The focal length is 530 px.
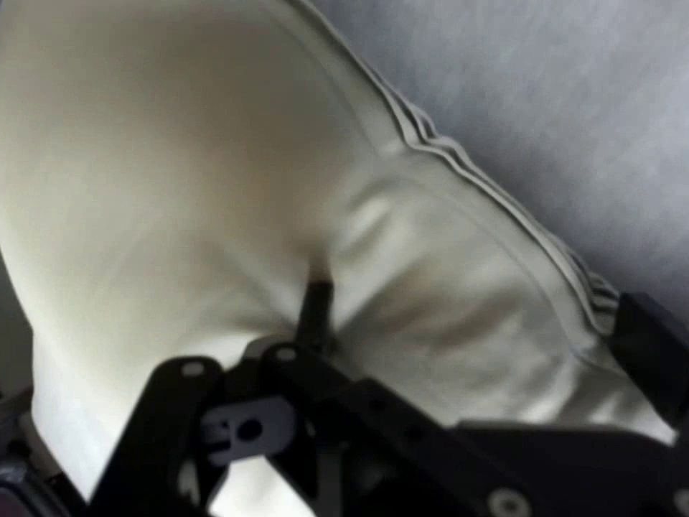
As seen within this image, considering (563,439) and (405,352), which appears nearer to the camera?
(563,439)

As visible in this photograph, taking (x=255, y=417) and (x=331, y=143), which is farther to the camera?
(x=331, y=143)

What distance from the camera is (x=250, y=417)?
11.3cm

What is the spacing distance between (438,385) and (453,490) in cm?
8.9

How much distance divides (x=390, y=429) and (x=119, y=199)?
129 mm

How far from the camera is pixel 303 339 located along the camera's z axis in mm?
126

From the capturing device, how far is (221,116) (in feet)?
0.522

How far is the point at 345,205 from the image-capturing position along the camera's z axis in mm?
158

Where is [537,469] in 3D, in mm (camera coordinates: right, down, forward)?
(31, 34, 84)

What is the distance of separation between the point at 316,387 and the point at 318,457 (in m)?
0.013

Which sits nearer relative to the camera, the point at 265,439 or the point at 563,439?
the point at 563,439

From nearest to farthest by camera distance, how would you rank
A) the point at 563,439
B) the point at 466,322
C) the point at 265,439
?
the point at 563,439
the point at 265,439
the point at 466,322

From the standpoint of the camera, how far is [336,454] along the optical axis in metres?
0.095

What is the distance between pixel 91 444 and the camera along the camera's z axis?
1.633 ft

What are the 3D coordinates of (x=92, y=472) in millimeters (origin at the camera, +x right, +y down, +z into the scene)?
(-238, 202, 509)

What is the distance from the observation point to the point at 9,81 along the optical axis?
18.8 cm

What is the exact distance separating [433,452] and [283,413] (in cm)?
4.5

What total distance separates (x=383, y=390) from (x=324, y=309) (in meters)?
0.048

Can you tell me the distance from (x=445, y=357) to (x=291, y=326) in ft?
0.156

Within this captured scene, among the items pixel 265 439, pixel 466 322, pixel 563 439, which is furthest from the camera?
pixel 466 322

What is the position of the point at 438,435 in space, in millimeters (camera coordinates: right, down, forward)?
(15, 28, 83)

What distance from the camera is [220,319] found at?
0.547ft

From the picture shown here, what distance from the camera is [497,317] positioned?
154 millimetres
